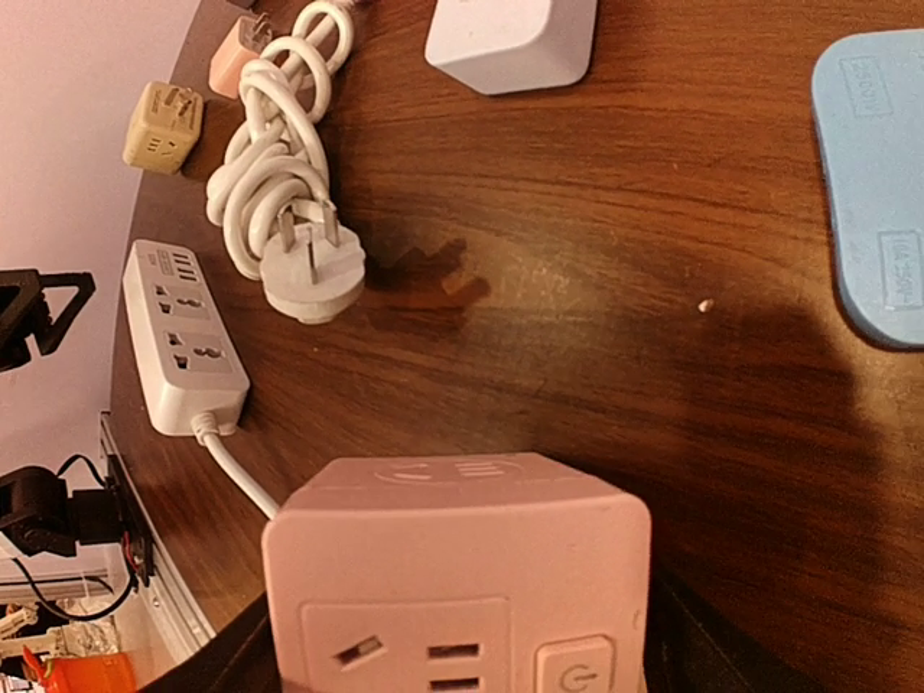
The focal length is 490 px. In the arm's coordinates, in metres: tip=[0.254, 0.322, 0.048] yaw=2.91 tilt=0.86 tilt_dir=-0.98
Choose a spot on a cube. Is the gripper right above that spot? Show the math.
Cube: pixel (462, 578)
Going straight down, the gripper lands at: (476, 605)
Gap right in the image: about 0.017 m, ignoring height (the point only appears left of the landing spot because of the viewpoint)
Gap up in the image: about 0.016 m
Image right, in the arm's axes = (cos(yaw), sin(yaw)) = (cos(2.91), sin(2.91)) = (-0.973, 0.230)
Image up, in the arm's axes = (-sin(yaw), cos(yaw)) = (-0.230, -0.973)
Move = gap right * image right + gap up * image up = 0.017 * (-0.973, 0.230) + 0.016 * (-0.230, -0.973) = (-0.020, -0.012) m
Goal = tip + move = (0.254, 0.322) + (-0.020, -0.012) = (0.234, 0.310) m
Distance to move = sqrt((-0.020)^2 + (-0.012)^2) = 0.023 m
Lined up (within 0.02 m)? 0.023 >= 0.02, so no
